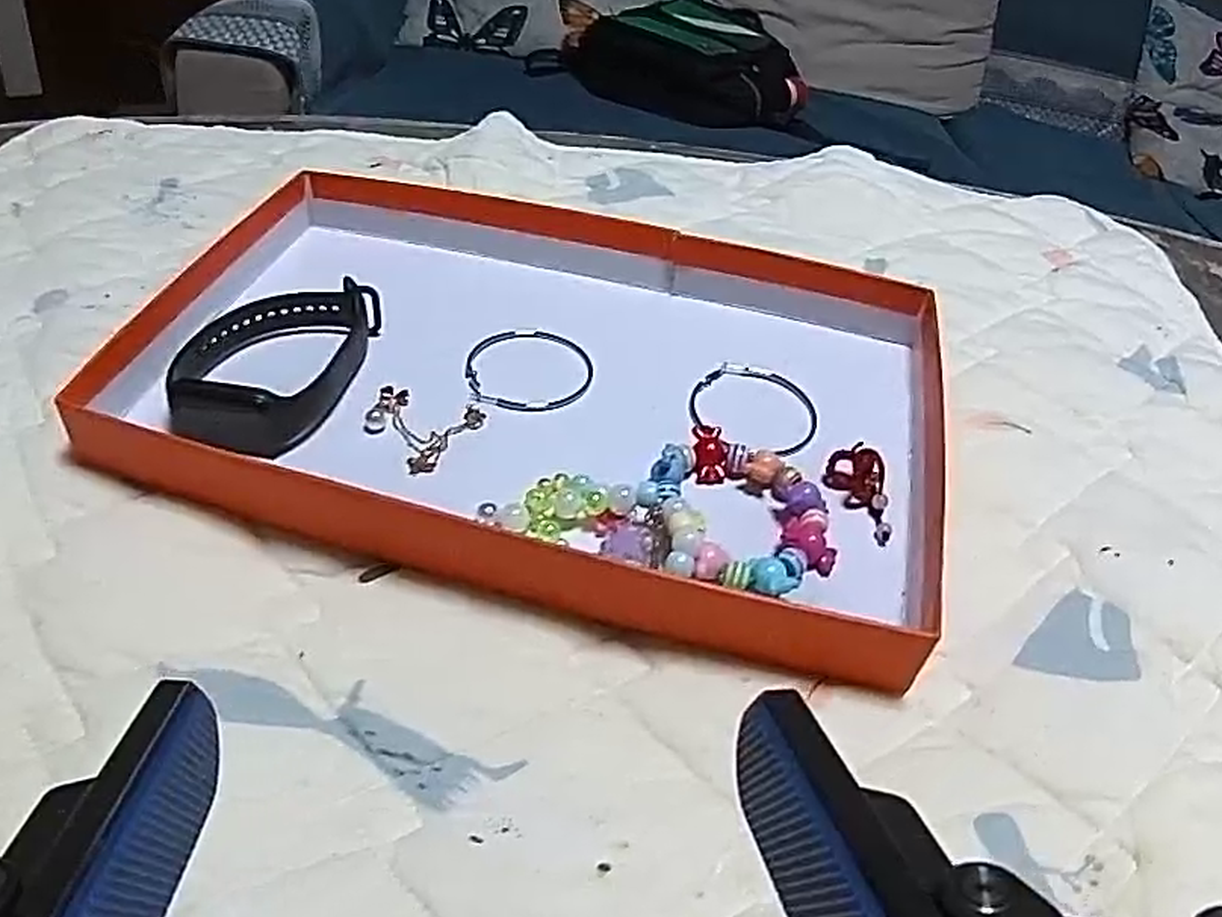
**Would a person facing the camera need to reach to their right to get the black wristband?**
yes

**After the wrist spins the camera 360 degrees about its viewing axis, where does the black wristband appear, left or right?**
left

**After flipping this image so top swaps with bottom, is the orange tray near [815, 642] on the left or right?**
right

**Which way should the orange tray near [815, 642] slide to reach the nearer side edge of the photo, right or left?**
right

